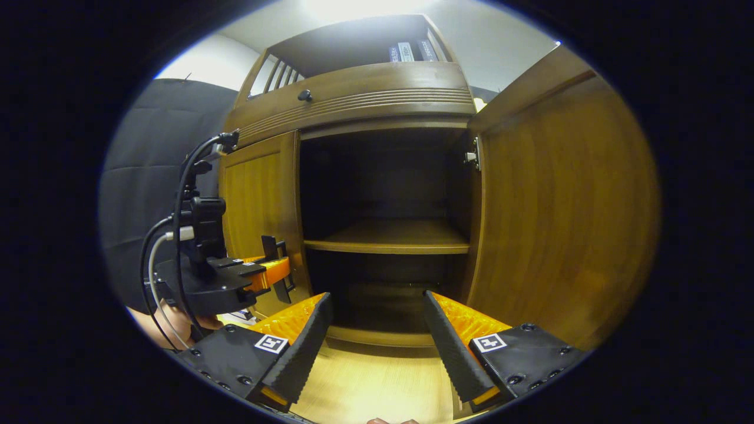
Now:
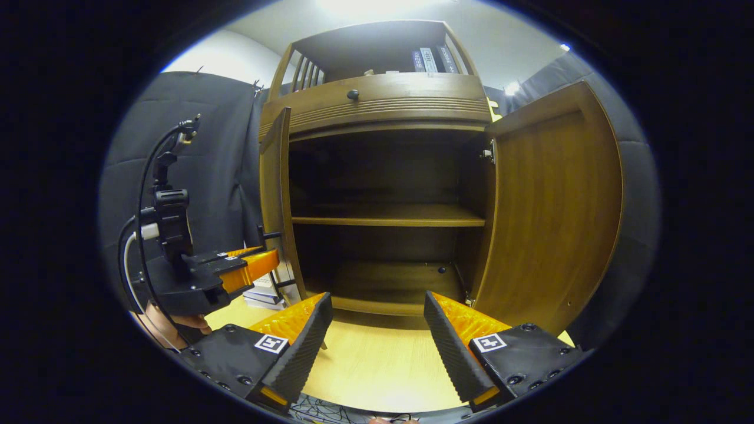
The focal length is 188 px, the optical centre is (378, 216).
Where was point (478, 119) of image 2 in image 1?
[459, 113]
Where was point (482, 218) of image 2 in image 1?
[466, 242]
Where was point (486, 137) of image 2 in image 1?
[470, 135]
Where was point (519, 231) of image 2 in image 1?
[511, 269]
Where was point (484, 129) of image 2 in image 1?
[467, 125]
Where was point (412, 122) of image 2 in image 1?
[370, 121]
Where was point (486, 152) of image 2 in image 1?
[470, 155]
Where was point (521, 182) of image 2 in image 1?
[517, 197]
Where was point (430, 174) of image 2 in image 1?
[413, 184]
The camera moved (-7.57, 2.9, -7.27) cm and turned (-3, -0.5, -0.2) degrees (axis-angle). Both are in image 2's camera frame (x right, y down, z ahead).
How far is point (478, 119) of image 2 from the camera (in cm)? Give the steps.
In image 1: (459, 113)
Lens distortion: too large to triangulate
Depth by eye ≈ 29.0 cm
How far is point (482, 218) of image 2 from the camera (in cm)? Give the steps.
In image 1: (466, 242)
Lens distortion: too large to triangulate
Depth by eye ≈ 36.6 cm
